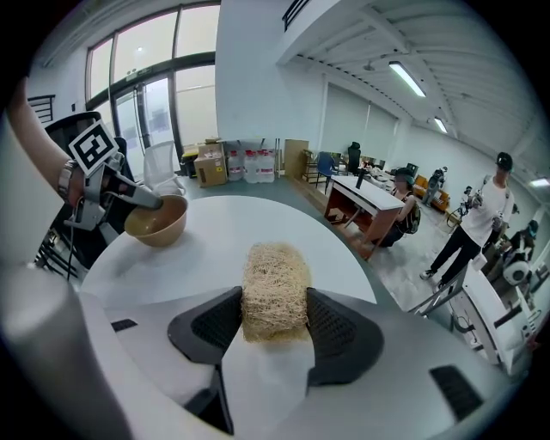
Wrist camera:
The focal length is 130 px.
<question>Which is nearer to the camera, would you say: the point at (388, 247) or the point at (383, 216)?</question>
<answer>point at (383, 216)</answer>
<question>Which is closest to the camera between the point at (186, 124) and the point at (384, 262)?</question>
<answer>point at (384, 262)</answer>
<question>What depth would a depth sensor at the camera report for the point at (205, 236)? (in m)</question>
<answer>0.22</answer>
<question>Please tell me the depth of the point at (204, 186) as seen from the camera. (in m)</question>
<answer>2.07</answer>
<question>What distance separates the point at (254, 139) from the camera? (in m)</question>
<answer>2.15</answer>
<question>Report the point-to-point distance between the point at (384, 262) and the point at (205, 236). (in m)</question>
<answer>1.83</answer>
<question>Let me check the distance from the point at (204, 186) to the point at (388, 247). (in m)</question>
<answer>3.05</answer>
